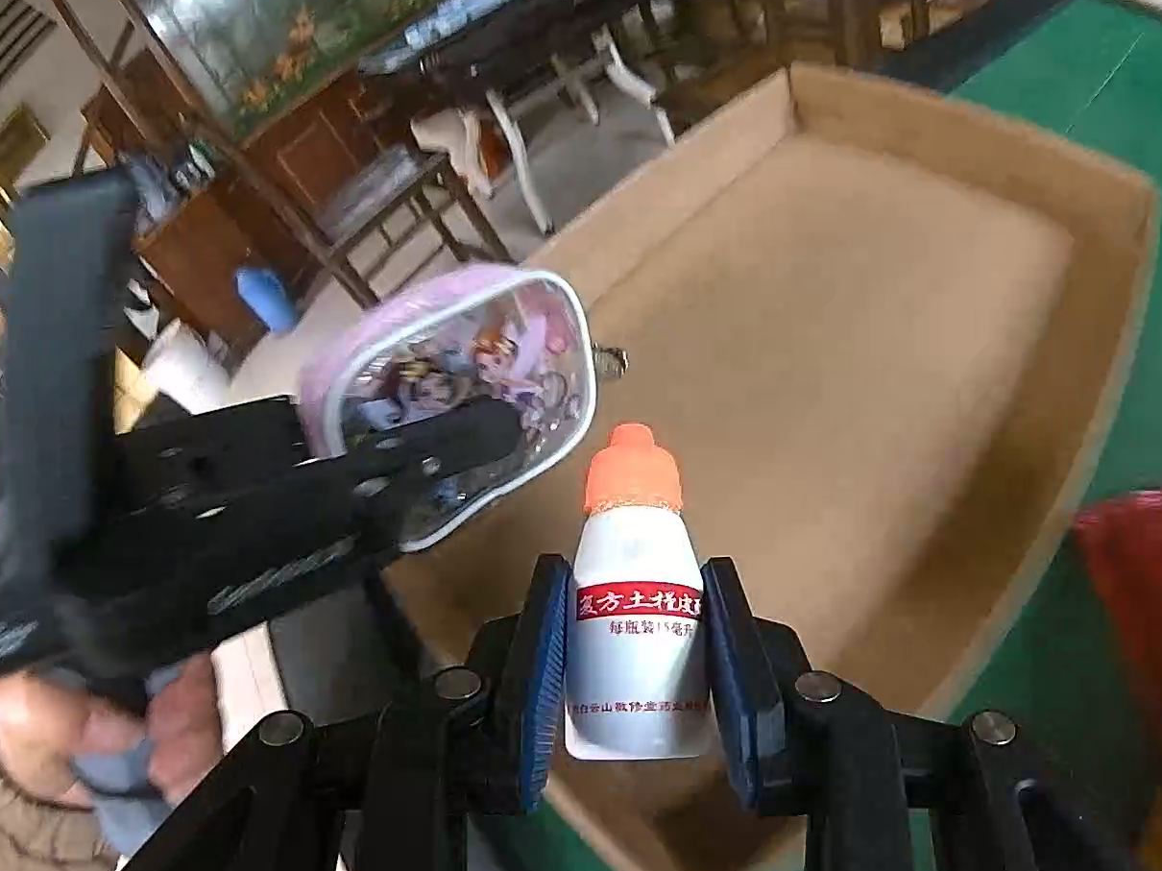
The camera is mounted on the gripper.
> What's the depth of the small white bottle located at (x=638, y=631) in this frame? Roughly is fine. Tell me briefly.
The small white bottle located at (x=638, y=631) lies at roughly 10 cm from the camera.
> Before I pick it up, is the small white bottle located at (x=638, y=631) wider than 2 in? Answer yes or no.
No.
